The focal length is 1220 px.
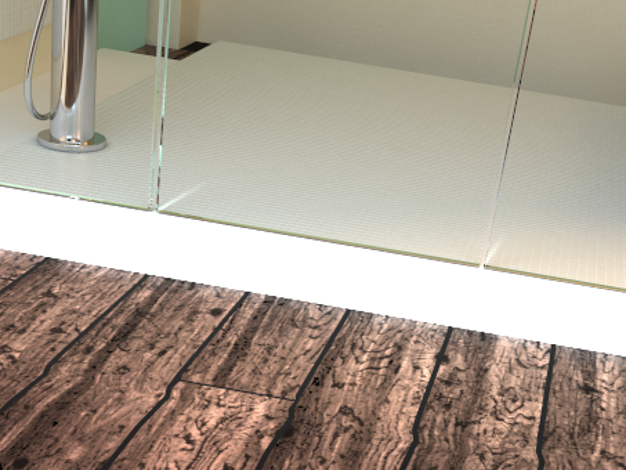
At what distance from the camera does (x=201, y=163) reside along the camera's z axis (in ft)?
8.21

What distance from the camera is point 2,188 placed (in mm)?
2618

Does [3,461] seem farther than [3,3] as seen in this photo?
No

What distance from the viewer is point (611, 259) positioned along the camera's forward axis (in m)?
2.38

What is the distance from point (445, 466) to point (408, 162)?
2.28 feet

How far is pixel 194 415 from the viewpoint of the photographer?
6.64ft

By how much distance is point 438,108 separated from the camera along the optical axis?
2.35 m

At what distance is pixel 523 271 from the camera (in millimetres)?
2430

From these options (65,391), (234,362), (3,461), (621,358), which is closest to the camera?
(3,461)

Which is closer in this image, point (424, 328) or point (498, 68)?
point (498, 68)

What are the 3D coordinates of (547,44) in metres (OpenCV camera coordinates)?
(0.43, -0.35, 2.27)

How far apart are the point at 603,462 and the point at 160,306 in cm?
93

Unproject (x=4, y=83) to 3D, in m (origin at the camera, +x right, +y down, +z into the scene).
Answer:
(-0.60, -0.29, 2.54)

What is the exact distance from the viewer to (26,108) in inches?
100

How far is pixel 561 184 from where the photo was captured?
2347 millimetres

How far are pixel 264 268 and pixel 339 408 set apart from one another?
0.51 meters

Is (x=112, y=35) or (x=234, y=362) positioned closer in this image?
(x=234, y=362)

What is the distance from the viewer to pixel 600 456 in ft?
6.59

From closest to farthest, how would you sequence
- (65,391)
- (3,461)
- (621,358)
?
1. (3,461)
2. (65,391)
3. (621,358)

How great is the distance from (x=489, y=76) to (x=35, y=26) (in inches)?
34.9

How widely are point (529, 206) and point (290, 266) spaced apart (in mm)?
500

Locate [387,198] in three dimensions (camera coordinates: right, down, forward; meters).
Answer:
(0.15, -0.07, 2.44)

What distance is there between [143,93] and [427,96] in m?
0.56
